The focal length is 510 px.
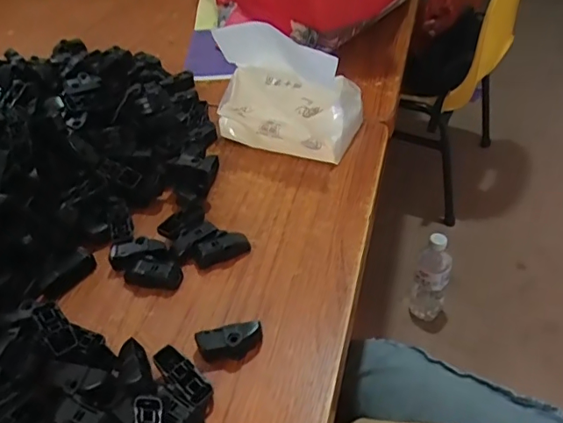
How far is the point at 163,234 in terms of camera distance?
17.13 inches

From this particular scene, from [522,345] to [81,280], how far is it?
98.6 centimetres

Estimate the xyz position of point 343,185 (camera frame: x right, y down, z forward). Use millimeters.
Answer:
(59, -25, 486)

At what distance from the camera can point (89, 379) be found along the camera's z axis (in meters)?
0.32

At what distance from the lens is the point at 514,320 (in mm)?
1108

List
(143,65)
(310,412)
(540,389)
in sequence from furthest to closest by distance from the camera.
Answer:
1. (540,389)
2. (143,65)
3. (310,412)

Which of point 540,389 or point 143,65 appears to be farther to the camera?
point 540,389

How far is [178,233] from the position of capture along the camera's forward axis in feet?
1.43

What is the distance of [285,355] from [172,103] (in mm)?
333

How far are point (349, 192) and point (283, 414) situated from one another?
0.22 metres

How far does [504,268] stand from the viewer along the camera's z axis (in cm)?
115.4

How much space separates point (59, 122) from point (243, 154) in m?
0.18

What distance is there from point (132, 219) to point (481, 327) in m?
0.87

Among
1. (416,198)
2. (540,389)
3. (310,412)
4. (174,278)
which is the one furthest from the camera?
(416,198)

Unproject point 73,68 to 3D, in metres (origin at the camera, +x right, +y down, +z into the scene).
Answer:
(-0.246, -0.168, 0.606)

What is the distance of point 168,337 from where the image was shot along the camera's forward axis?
37.6 centimetres

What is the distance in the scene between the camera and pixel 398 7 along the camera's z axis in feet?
2.35

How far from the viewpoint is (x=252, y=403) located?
1.100 ft

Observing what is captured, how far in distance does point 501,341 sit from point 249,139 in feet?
2.70

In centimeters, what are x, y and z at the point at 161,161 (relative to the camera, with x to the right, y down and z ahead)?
(-11.6, -4.9, 49.7)

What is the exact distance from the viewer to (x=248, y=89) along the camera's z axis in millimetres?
517

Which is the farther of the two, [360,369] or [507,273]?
[507,273]

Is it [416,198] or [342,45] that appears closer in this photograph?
[342,45]
